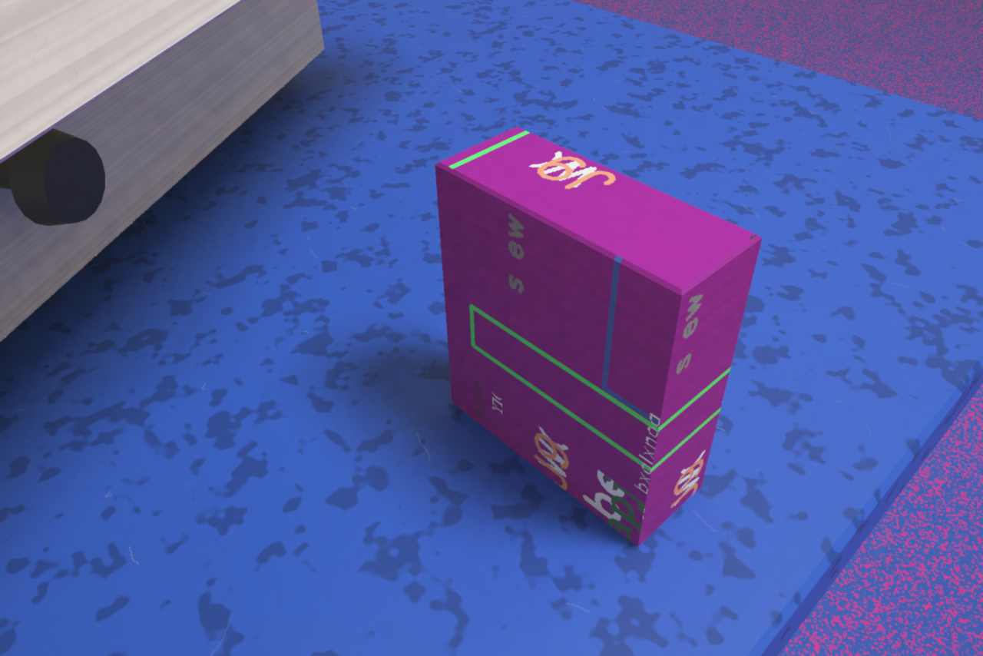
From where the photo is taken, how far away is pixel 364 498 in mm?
211

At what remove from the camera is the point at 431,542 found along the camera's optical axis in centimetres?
20.0

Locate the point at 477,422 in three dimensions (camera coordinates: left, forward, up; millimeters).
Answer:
(4, 231, -28)

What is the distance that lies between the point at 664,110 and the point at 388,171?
0.466 ft

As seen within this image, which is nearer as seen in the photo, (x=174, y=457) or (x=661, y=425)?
(x=661, y=425)

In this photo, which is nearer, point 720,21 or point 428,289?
point 428,289

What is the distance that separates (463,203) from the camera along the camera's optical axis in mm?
184

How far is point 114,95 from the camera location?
0.892 feet

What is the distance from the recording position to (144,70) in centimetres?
28.5

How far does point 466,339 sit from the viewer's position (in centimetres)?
21.3

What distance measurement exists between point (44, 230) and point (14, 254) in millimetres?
14

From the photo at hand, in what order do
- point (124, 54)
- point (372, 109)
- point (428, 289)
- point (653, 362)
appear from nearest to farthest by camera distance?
point (124, 54), point (653, 362), point (428, 289), point (372, 109)

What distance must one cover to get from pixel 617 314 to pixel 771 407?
9.6cm

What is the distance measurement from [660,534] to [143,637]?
0.126 metres

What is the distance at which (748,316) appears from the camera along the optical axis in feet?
0.873

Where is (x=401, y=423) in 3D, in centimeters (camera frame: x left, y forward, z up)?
(2.7, 23.1, -2.8)

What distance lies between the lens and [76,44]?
111 millimetres
